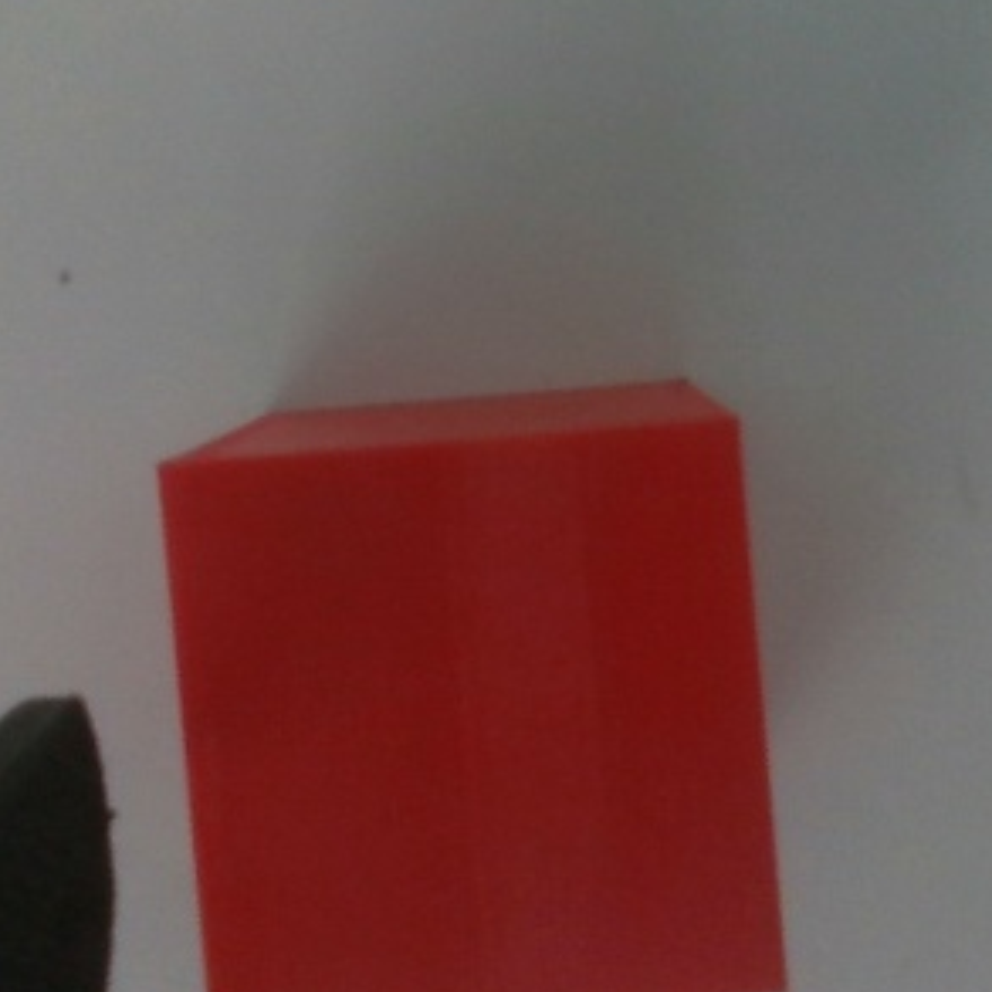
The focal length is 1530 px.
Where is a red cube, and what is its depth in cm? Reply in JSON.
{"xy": [479, 736], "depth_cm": 13.4}
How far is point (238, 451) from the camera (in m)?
0.15
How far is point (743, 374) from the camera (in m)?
0.18
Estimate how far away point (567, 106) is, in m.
0.18
